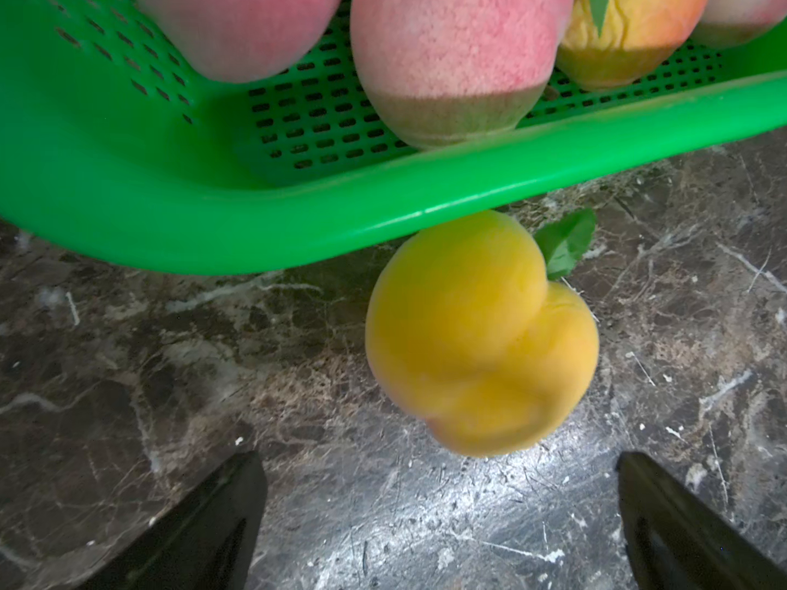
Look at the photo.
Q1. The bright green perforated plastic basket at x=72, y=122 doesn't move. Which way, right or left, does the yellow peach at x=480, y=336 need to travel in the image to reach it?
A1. left

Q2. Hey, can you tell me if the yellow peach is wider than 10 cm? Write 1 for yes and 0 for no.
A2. 0

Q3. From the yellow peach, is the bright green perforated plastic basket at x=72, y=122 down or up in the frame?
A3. up

